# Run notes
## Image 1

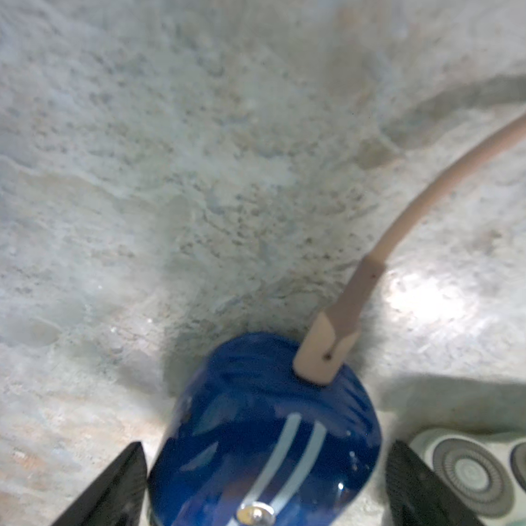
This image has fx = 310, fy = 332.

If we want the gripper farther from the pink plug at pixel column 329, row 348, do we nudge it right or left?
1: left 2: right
1
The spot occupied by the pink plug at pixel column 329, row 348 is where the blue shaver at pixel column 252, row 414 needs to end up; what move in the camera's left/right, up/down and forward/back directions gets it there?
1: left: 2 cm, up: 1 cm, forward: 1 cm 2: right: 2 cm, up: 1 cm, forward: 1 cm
2
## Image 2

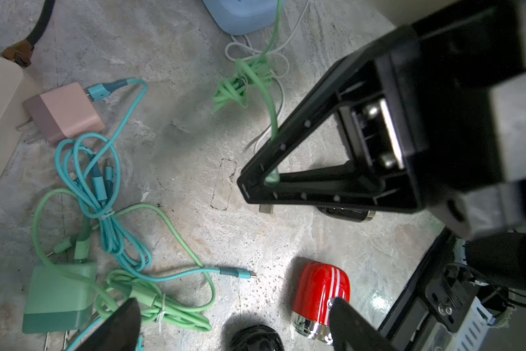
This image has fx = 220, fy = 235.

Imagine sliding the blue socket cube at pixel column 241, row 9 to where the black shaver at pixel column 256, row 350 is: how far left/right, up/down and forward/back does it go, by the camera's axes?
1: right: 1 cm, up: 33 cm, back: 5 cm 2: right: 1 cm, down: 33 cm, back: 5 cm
2
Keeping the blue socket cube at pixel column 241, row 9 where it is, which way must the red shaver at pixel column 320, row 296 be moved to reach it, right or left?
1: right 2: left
2
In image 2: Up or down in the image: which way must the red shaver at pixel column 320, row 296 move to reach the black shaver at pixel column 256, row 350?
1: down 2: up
1
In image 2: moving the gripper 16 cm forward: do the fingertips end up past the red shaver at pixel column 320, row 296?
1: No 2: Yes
2
